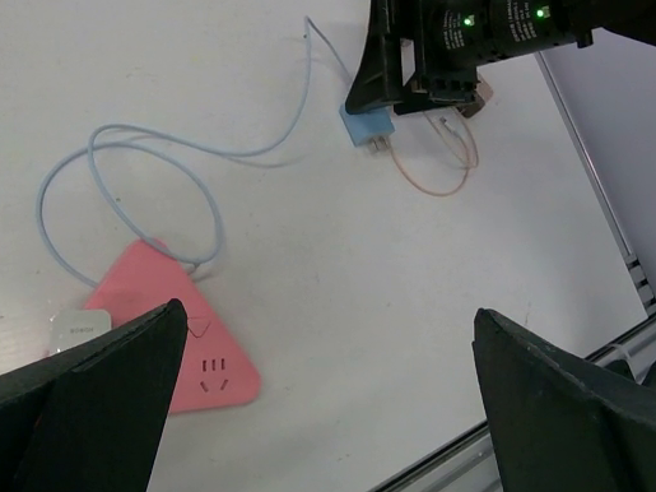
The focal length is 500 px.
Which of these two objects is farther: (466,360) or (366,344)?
(466,360)

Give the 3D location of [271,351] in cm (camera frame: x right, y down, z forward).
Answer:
(-4.5, 8.5, 40.3)

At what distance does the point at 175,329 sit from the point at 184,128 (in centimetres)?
31.9

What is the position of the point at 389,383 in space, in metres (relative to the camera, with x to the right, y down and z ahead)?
(0.055, 0.123, 0.442)

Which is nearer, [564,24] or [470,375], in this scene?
[564,24]

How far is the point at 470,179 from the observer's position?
1.870 feet

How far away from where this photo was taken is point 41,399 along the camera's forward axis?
0.083 meters

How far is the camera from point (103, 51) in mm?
415

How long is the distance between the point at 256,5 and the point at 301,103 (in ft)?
0.362

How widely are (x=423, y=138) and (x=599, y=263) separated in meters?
0.299

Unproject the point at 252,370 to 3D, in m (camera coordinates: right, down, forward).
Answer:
(-0.054, 0.090, 0.359)

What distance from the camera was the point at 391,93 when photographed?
0.419m

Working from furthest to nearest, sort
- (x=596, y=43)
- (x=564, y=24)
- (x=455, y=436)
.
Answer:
(x=596, y=43) → (x=455, y=436) → (x=564, y=24)

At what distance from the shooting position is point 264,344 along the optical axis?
402 millimetres

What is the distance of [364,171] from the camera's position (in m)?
0.502

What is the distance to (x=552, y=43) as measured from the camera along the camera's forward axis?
34.5 cm

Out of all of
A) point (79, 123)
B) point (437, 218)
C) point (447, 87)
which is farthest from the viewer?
point (437, 218)

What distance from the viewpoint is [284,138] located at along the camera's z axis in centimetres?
47.0

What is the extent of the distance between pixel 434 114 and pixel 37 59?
0.392 metres

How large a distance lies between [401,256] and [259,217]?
0.487 feet

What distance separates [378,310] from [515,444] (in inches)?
13.86

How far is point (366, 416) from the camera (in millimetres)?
423
